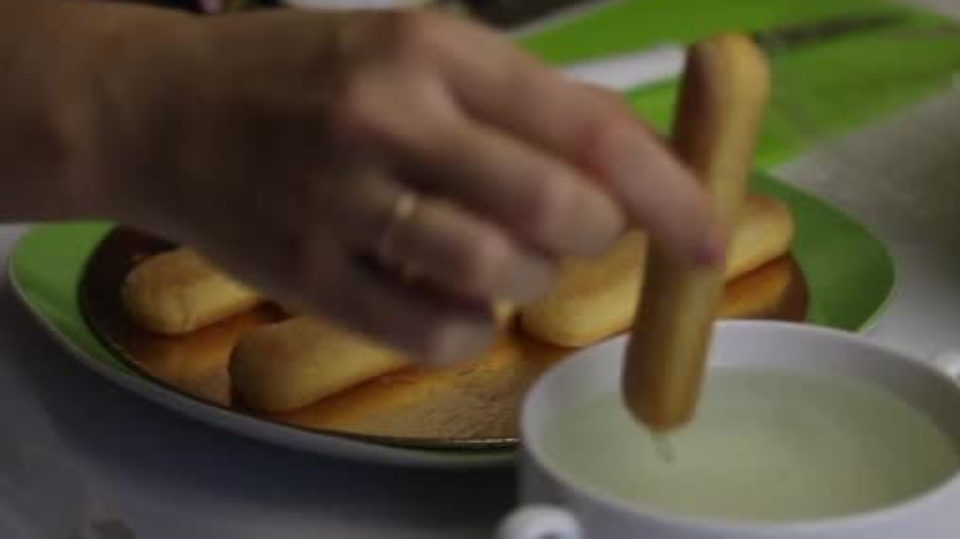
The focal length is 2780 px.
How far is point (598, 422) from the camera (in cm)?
72.2
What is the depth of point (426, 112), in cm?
64.4
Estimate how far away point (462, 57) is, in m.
0.649
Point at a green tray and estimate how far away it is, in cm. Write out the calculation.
Pixel: (63, 258)
Edge pixels: (63, 341), (887, 288)
Size in the image = sqrt((887 - 63)**2 + (341 - 288)**2) = 826 px
Real size ~ 26.0 cm
Distance from the camera = focal length * real size / size in the image = 2780 * 26.0 / 826 = 87.5 cm
